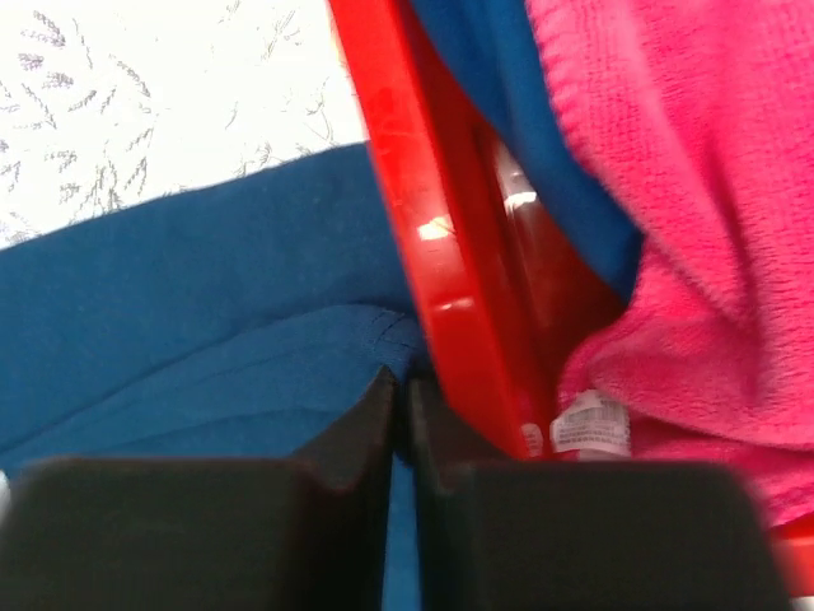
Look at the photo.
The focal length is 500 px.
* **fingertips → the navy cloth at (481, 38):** 3.6 in
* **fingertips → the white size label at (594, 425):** 2.2 in
